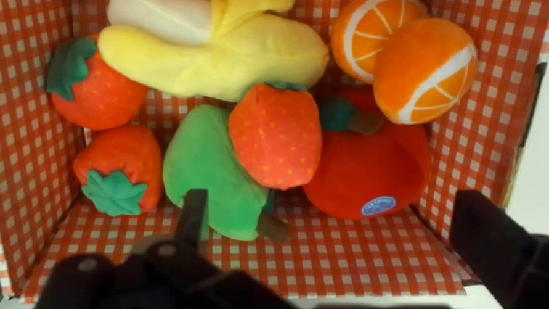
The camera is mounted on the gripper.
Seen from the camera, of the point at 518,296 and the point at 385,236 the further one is the point at 385,236.
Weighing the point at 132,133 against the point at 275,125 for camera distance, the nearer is the point at 275,125.
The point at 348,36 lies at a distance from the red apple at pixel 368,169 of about 0.07 m.
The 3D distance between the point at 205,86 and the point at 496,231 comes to 0.16 m.
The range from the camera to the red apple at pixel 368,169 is 0.25 m.
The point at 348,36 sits 0.25 m from the camera.
